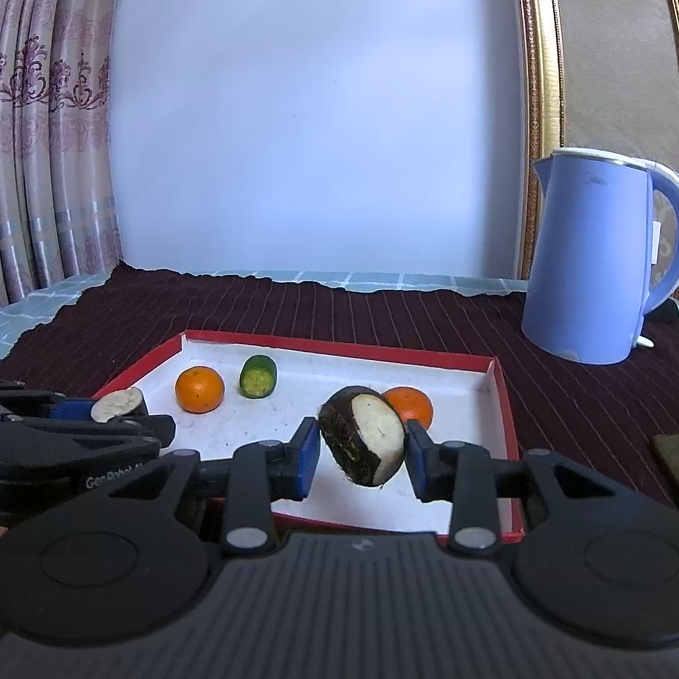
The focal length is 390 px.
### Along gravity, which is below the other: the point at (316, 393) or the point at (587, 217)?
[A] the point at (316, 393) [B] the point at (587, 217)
A

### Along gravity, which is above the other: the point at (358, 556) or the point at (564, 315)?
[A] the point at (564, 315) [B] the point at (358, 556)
B

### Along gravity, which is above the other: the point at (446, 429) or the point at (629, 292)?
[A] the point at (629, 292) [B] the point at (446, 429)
A

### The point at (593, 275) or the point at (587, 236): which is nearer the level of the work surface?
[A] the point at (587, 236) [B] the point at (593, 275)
B

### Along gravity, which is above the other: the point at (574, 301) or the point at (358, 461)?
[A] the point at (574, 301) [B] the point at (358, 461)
B

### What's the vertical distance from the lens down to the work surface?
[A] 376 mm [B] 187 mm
B

